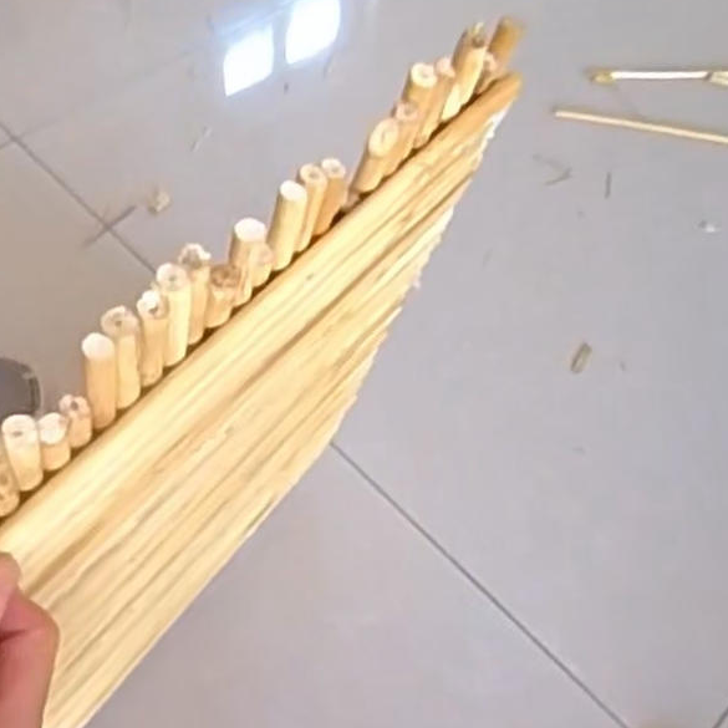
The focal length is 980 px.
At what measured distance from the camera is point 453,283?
2.895ft

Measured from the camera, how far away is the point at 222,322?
1.067 ft

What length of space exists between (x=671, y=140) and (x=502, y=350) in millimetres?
374

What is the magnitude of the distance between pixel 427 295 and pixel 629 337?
0.625 feet

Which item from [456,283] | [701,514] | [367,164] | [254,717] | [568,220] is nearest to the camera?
[367,164]

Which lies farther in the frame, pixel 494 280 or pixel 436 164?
pixel 494 280

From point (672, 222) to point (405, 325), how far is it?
1.093 feet

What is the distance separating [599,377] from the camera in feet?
2.84

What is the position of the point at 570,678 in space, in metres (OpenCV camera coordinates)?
(0.146, 0.222, 0.715)

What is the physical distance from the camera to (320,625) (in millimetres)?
725

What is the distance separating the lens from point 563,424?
0.83m

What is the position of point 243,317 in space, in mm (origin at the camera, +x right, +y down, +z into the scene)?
(-40, -15, 325)

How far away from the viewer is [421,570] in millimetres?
747

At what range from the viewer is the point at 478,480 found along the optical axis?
793 millimetres

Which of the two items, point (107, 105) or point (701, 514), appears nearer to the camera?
point (701, 514)

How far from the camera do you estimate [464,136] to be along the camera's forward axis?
382mm

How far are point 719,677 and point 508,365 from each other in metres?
0.29

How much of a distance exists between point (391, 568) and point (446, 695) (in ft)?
0.32

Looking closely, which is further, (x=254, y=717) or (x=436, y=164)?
(x=254, y=717)

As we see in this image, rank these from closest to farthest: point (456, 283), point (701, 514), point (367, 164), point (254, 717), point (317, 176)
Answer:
point (317, 176), point (367, 164), point (254, 717), point (701, 514), point (456, 283)

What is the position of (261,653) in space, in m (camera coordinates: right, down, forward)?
(-0.073, 0.205, 0.713)

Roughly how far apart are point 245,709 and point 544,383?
0.36m

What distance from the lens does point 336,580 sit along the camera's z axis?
2.426 ft
